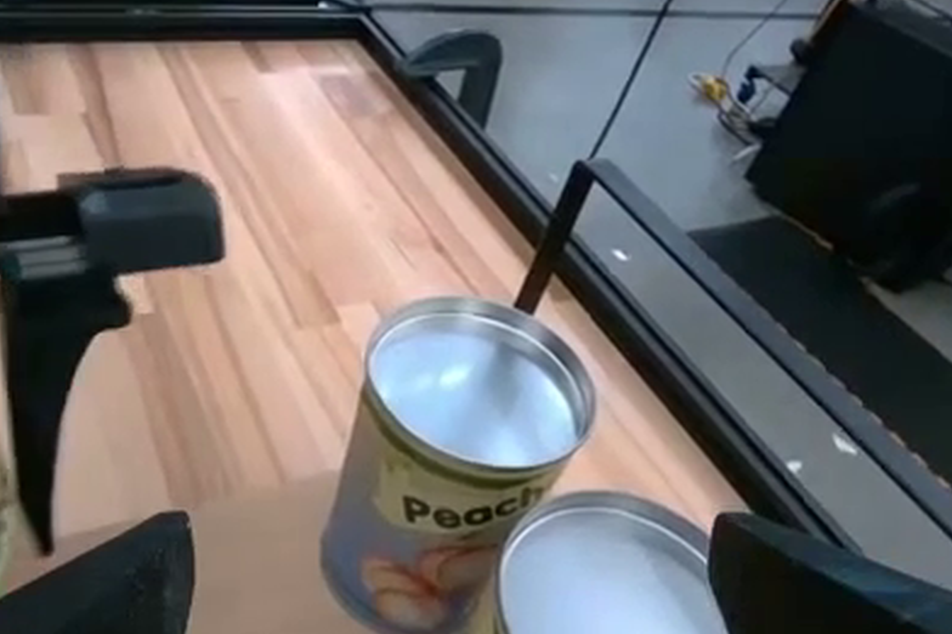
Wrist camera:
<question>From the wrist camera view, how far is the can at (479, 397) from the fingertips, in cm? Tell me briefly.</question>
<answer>The distance from the fingertips to the can at (479, 397) is 11.4cm.</answer>
